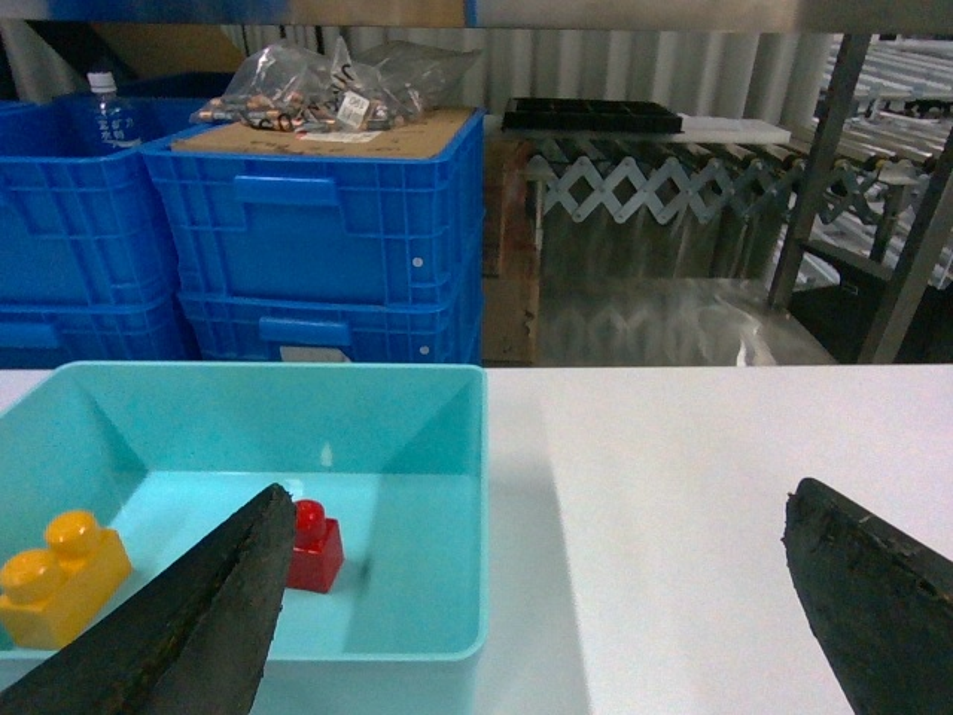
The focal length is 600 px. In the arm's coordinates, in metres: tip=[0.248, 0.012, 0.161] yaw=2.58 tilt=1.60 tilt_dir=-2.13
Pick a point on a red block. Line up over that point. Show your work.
Red block: at (319, 551)
Going straight down, the gripper lands: below the image
Offset right in the image ≈ -0.112 m
Offset up in the image ≈ 0.189 m
Image right, in the arm's axes = (cos(yaw), sin(yaw)) = (cos(2.58), sin(2.58)) = (-0.846, 0.533)
Image up, in the arm's axes = (-sin(yaw), cos(yaw)) = (-0.533, -0.846)
Move = offset right * image right + offset up * image up = -0.112 * (-0.846, 0.533) + 0.189 * (-0.533, -0.846) = (-0.006, -0.220) m
Goal = tip + move = (0.248, 0.012) + (-0.006, -0.220) = (0.242, -0.208) m
Distance to move = sqrt((-0.006)^2 + (-0.220)^2) = 0.220 m
Already lined up (within 0.02 m)? 0.220 >= 0.02, so no
